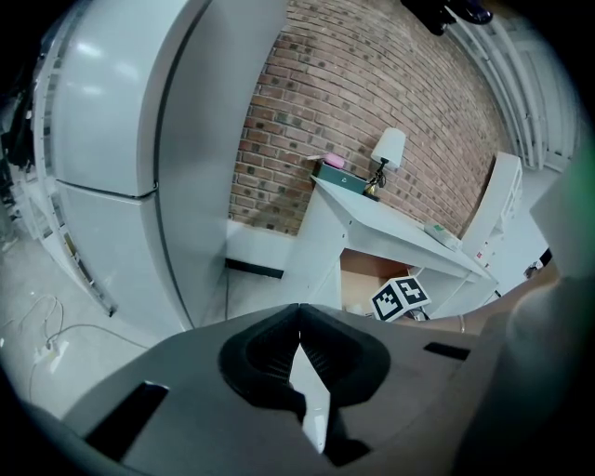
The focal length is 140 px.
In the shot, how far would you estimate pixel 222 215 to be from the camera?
0.68m

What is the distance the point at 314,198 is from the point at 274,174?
280 mm

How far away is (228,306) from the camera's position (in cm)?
77.1

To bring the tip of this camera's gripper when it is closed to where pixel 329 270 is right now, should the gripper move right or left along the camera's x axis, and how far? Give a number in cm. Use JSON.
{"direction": "right", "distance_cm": 6.5}

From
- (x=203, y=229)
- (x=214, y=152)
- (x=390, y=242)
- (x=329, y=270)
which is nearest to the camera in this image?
(x=390, y=242)

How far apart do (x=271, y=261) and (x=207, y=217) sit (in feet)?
1.93

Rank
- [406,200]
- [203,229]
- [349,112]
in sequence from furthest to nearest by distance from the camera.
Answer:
[406,200] → [349,112] → [203,229]

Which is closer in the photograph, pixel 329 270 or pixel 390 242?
pixel 390 242

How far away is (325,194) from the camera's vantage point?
49.5 centimetres

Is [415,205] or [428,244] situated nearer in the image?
[428,244]

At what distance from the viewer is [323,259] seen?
389mm

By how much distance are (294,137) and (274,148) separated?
0.12 metres

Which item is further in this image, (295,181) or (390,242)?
(295,181)

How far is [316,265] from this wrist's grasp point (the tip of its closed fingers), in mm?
328

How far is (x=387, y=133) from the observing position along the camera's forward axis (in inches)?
22.57

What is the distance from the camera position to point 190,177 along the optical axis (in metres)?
0.30

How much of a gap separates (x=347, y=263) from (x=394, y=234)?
23.2cm

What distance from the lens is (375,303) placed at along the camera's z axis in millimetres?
214

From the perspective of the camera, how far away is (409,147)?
689mm

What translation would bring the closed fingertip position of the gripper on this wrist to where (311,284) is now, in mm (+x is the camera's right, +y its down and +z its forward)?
(27, 97, 316)

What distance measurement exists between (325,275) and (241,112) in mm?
712

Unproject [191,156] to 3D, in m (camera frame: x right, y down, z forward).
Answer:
(-0.280, -0.206, 0.275)

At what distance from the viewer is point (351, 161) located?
72.9 centimetres

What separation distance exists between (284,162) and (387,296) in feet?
2.47

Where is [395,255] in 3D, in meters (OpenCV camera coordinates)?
(0.230, 0.044, 0.301)

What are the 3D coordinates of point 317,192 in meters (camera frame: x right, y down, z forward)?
(0.077, -0.204, 0.625)

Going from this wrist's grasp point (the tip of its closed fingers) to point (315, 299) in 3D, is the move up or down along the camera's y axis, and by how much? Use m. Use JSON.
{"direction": "down", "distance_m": 0.132}
